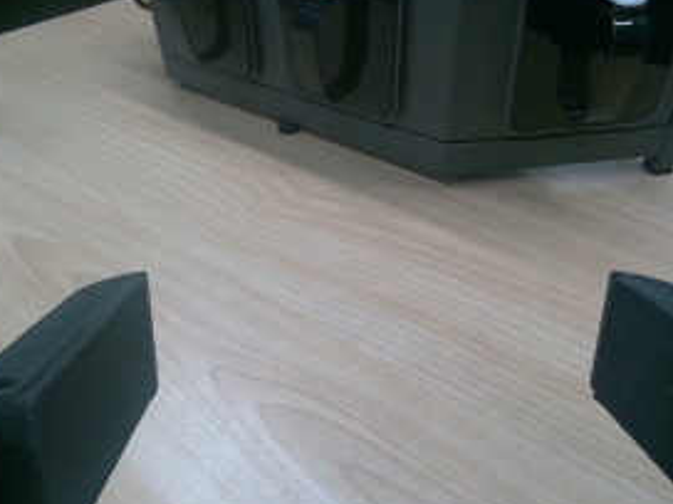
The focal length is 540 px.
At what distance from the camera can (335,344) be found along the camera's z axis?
0.891 ft

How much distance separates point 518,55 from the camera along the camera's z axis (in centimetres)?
31.4

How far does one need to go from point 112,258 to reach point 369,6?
0.722 ft

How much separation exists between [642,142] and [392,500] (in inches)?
11.37

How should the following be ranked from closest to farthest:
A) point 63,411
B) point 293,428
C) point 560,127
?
point 63,411
point 293,428
point 560,127

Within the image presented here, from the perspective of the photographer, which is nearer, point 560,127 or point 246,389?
point 246,389

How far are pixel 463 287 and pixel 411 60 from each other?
0.14 metres

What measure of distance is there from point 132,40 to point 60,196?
0.33 meters

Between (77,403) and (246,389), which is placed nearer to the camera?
(77,403)

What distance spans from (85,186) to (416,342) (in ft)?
0.90

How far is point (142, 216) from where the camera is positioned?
1.189 ft

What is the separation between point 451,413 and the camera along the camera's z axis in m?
0.24

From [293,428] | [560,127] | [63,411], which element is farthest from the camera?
[560,127]

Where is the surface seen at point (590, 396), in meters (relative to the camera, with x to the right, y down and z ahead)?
(0.115, 0.066, 0.244)

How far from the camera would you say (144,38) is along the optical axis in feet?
2.10

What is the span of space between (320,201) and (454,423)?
185 mm

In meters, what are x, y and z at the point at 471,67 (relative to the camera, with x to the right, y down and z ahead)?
(0.079, -0.108, 0.318)

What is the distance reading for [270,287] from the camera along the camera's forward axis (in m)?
0.30

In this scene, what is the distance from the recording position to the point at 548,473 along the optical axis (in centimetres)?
21.6

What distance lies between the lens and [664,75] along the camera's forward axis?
1.069ft

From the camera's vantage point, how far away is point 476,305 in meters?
0.29

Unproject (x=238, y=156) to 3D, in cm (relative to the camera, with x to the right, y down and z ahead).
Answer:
(-7.6, -7.4, 41.8)

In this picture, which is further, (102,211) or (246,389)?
(102,211)
